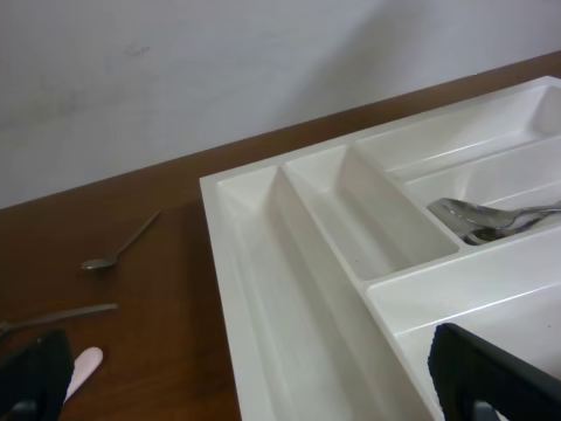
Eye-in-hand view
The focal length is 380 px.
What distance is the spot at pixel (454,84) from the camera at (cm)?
About 64.0 centimeters.
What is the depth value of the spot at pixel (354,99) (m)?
About 0.625 meters.
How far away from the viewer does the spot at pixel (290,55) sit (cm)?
About 56.2 centimeters.
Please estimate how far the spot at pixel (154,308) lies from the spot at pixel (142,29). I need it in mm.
About 373 millimeters.
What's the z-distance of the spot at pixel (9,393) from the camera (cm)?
About 6.9 centimeters.
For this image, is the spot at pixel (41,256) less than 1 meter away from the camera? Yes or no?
Yes.
